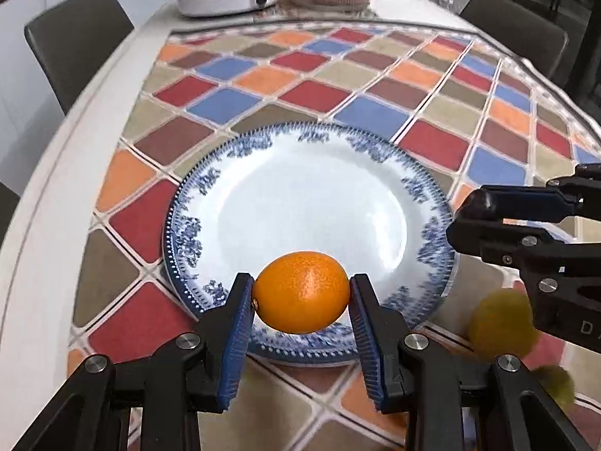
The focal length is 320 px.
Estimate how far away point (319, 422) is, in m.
0.15
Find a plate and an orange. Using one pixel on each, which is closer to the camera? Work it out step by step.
Plate: at (335, 190), depth: about 26.0 cm
Orange: at (303, 290), depth: about 10.4 cm
Comparison: 10.4 < 26.0
Answer: orange
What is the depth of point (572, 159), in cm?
31.3
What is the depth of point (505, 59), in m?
0.53
